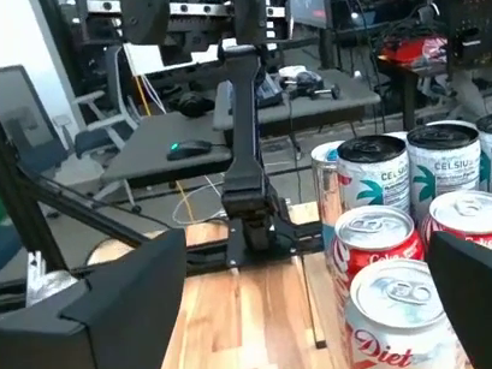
fingertip approach distance the Diet Coke can at [405, 323] - 5.8 cm
the Diet Coke can at [405, 323] left/right of gripper - Right
Cam view up-or-down from the gripper's centerline for the Diet Coke can at [405, 323] - Down
